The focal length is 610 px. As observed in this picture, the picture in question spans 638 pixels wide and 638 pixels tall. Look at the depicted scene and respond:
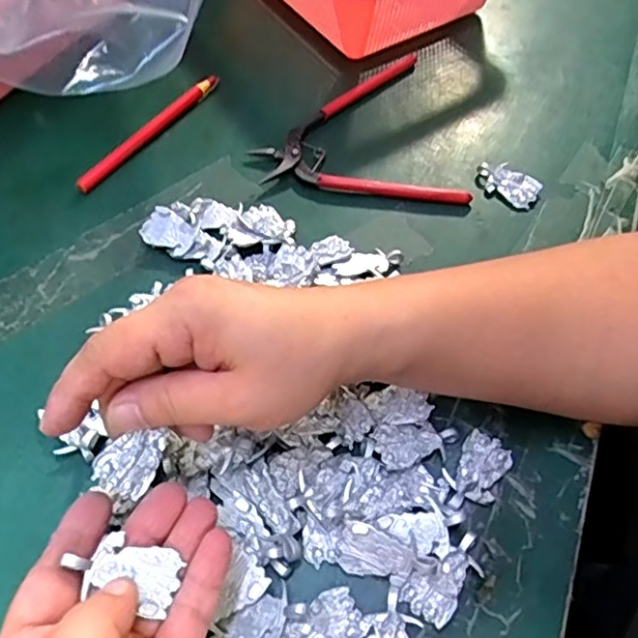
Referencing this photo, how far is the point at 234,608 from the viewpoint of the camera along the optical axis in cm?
26.0

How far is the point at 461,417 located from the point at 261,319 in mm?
139

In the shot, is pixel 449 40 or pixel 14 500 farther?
pixel 449 40

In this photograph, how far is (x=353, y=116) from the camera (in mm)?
449

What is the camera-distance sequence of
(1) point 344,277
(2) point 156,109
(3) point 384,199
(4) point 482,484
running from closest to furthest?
(4) point 482,484 < (1) point 344,277 < (3) point 384,199 < (2) point 156,109

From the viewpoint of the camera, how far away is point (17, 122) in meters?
0.45

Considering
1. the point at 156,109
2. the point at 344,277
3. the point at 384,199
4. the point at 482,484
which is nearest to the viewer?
the point at 482,484

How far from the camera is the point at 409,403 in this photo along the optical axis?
1.020 ft

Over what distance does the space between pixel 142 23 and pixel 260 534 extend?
0.31m

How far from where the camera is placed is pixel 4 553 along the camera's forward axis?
0.29 m

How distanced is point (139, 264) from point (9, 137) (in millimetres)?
167

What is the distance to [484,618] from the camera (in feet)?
0.87

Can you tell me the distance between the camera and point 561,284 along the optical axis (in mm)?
274

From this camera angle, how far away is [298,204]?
1.328 ft

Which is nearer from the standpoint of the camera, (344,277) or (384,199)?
(344,277)

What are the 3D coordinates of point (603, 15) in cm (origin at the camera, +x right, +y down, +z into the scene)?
(23.8, -25.3, 51.0)

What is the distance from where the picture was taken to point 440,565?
0.27m

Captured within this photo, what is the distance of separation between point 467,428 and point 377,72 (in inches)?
11.85

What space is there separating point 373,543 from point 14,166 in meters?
0.35

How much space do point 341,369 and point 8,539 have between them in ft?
0.60

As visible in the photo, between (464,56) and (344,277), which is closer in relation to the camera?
(344,277)

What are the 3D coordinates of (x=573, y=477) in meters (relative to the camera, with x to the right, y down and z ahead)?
(0.125, 0.078, 0.300)

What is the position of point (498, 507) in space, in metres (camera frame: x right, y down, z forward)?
(0.086, 0.090, 0.291)
